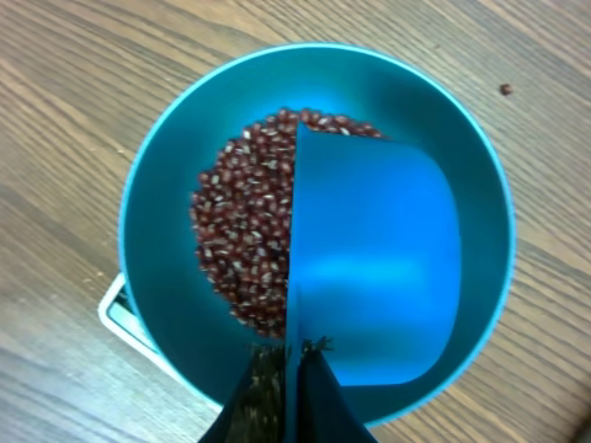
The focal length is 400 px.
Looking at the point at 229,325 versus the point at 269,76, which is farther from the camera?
the point at 229,325

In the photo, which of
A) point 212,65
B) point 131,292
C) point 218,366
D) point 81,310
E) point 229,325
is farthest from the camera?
point 81,310

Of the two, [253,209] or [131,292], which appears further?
[253,209]

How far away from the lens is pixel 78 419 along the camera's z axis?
29.3 cm

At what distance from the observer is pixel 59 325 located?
0.286 m

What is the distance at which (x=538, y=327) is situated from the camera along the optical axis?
268 mm

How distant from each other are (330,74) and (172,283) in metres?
0.126

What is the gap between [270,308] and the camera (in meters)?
0.217

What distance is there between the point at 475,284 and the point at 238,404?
5.73 inches

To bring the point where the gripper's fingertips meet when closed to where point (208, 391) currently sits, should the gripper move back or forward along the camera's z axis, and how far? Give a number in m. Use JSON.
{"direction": "forward", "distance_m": 0.084}

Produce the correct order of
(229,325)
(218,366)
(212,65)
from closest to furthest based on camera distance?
(218,366) < (229,325) < (212,65)

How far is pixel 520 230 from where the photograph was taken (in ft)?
0.859

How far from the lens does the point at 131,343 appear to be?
0.887 ft

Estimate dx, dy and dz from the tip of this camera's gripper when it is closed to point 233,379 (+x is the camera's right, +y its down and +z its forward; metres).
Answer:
(-0.030, 0.041, 0.096)

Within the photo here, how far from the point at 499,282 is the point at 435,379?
5.0 centimetres

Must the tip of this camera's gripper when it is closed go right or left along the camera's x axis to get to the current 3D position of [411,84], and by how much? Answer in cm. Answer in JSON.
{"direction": "right", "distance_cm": 4.7}

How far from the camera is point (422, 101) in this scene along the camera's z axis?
171 mm

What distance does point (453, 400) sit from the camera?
276 millimetres

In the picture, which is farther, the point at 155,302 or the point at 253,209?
the point at 253,209

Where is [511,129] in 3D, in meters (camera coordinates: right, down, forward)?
(0.140, -0.059, 0.256)

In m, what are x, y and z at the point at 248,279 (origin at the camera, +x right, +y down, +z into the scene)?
(-0.025, 0.032, 0.216)

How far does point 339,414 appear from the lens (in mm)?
61

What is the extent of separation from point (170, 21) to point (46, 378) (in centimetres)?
26.8

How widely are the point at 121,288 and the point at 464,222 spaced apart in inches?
8.40

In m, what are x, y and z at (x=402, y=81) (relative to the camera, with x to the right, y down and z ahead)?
(0.045, -0.059, 0.167)

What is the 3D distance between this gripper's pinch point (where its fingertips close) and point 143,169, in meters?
0.115

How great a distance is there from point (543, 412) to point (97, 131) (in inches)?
14.26
